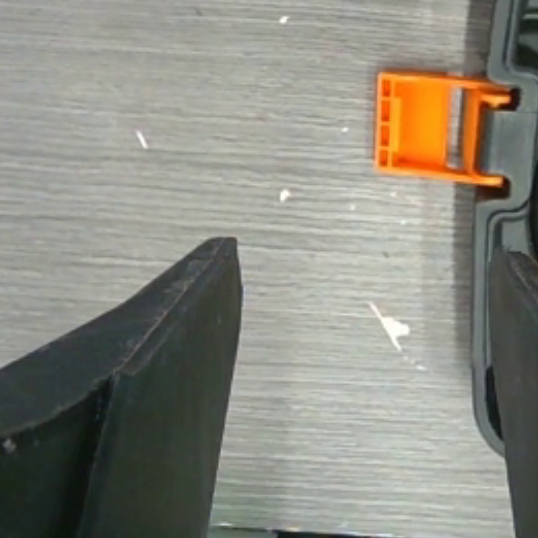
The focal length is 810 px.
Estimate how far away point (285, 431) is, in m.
0.335
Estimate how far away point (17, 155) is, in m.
0.302
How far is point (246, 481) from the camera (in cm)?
34.1
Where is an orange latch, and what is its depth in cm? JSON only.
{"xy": [421, 143], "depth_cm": 29.6}
